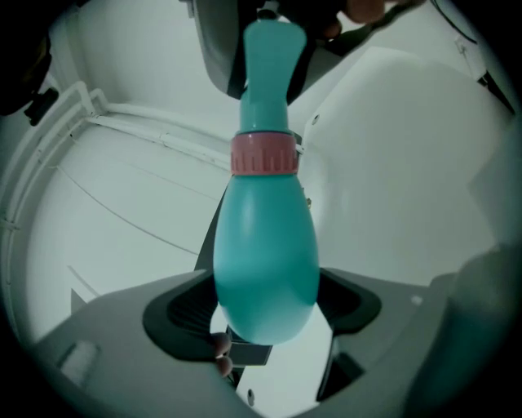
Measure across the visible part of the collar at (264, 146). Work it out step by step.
Actual span ~ 2.3 cm
Endpoints: (264, 131), (264, 175)
Span in the image = 175 - 131 = 44 px
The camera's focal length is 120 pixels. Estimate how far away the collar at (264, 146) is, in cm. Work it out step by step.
Depth = focal length * actual span / span in the image = 120 * 2.3 / 44 = 6.3 cm
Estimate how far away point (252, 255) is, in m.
0.07
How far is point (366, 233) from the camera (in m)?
0.17
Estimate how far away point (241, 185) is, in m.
0.07
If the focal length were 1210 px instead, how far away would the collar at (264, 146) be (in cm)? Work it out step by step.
Depth = focal length * actual span / span in the image = 1210 * 2.3 / 44 = 63.2 cm
